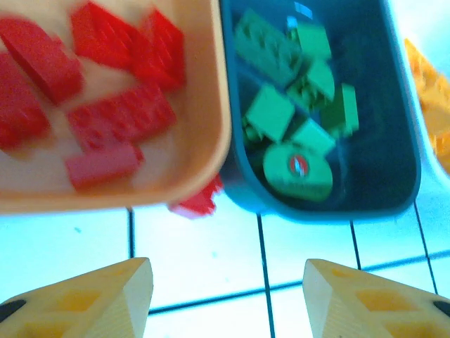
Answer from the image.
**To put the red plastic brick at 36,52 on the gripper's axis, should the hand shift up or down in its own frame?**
up

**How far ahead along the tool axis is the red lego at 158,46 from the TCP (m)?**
0.141

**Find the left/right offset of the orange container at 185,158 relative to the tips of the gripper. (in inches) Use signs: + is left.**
+1.2

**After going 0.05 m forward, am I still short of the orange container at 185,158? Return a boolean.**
True

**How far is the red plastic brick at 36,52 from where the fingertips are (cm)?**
16.7

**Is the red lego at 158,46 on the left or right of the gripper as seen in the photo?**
left

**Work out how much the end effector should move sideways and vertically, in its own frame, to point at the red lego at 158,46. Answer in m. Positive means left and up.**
[+0.047, +0.064]

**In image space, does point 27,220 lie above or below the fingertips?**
Above

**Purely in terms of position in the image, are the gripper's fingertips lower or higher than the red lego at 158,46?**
Lower

